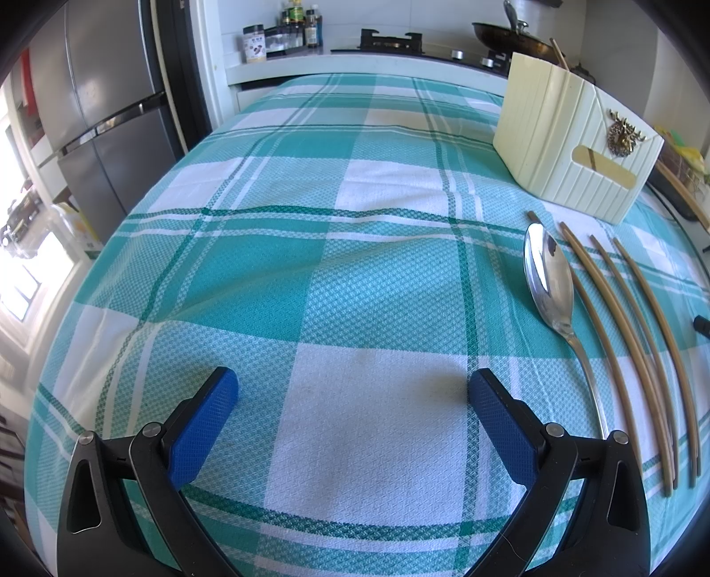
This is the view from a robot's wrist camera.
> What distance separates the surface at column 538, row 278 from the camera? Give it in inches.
Looks like 4.9 in.
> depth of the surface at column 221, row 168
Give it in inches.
I'd estimate 8.5 in.
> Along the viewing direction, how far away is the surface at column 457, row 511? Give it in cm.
I'd estimate 7.6 cm.
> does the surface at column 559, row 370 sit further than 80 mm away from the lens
yes
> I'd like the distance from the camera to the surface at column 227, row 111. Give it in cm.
That's 52.7 cm.
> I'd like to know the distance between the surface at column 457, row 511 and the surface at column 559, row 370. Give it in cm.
Best guess: 8.7 cm.
